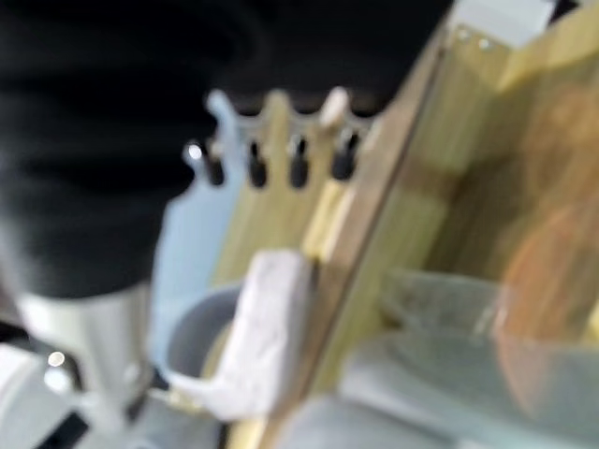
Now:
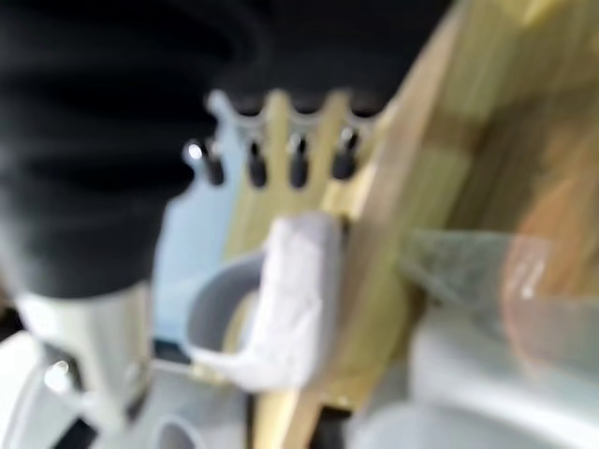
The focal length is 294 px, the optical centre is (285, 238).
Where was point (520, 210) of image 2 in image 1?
[489, 259]
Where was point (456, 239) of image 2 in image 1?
[431, 281]
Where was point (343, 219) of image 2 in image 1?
[315, 260]
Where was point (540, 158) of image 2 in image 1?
[508, 212]
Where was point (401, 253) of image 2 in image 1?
[382, 291]
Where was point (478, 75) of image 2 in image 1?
[456, 132]
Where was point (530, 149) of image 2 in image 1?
[499, 203]
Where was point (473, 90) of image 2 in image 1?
[451, 145]
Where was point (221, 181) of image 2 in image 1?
on the gripper
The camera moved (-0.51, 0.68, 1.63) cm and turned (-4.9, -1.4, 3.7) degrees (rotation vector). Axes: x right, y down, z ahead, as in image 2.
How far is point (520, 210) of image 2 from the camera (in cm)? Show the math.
Same point in image 1: (489, 259)
Lens distortion: small
With the camera's turn undone = (489, 259) rotated by (4.9, 1.4, -3.7) degrees = (500, 220)
Disparity in x = 500 − 520 = -20 px
Pixels from centre = 500 − 285 = 215 px
Depth = (focal length × move right − pixels from centre × move ahead) / disparity = (294 × (-0.51) − 215 × 1.63) / (-20) = (-149.94 − 350.45) / (-20) = -500.39 / (-20) = 25.0 cm
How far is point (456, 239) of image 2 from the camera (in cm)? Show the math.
Same point in image 1: (431, 281)
Lens distortion: small
With the camera's turn undone = (431, 281) rotated by (4.9, 1.4, -3.7) degrees = (441, 246)
Disparity in x = 441 − 456 = -15 px
Pixels from centre = 441 − 285 = 156 px
Depth = (focal length × move right − pixels from centre × move ahead) / disparity = (294 × (-0.51) − 156 × 1.63) / (-15) = (-149.94 − 254.28) / (-15) = -404.22 / (-15) = 26.9 cm
